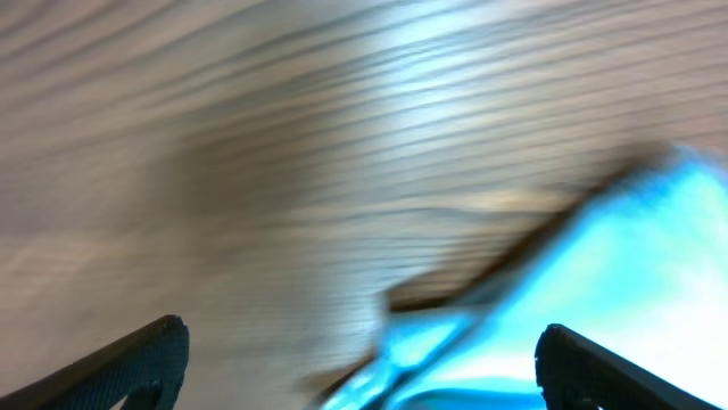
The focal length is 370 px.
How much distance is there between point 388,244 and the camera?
0.185 m

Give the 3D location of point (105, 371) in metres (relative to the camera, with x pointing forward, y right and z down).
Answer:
(0.066, -0.047, 0.030)

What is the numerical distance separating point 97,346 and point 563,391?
0.220 metres

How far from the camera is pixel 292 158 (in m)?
0.169

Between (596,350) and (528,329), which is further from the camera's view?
(528,329)

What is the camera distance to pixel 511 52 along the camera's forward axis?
160 mm

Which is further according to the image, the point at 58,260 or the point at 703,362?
the point at 703,362

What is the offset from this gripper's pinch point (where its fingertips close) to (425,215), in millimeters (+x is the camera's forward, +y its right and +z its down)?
(86, 30, -29)

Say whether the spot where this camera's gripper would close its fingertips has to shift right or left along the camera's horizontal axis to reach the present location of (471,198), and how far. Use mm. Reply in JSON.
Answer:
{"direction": "right", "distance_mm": 52}

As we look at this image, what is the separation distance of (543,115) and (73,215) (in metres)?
0.223

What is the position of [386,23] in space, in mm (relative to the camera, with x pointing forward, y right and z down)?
(154, 9, -76)

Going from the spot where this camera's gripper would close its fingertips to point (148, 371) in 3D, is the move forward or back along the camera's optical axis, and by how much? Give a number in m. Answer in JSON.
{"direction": "back", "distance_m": 0.017}

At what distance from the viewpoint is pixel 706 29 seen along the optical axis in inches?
6.37

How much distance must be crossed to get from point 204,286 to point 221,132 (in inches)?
3.10

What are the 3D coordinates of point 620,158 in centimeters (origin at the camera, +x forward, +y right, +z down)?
(17.8, 12.4, -2.3)

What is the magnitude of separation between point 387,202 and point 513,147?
2.54 inches

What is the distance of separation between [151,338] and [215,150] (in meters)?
0.104

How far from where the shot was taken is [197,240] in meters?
0.178

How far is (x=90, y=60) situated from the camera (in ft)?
0.497

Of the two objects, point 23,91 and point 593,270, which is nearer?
point 23,91

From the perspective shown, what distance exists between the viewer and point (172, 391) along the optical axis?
88 mm

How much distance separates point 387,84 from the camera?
161 millimetres

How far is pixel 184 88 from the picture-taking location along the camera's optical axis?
15.7cm

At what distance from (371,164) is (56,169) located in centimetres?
14.2

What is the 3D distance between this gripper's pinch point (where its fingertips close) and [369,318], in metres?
0.106

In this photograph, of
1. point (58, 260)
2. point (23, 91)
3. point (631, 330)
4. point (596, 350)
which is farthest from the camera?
point (631, 330)

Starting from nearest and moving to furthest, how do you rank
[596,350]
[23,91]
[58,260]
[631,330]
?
1. [596,350]
2. [23,91]
3. [58,260]
4. [631,330]
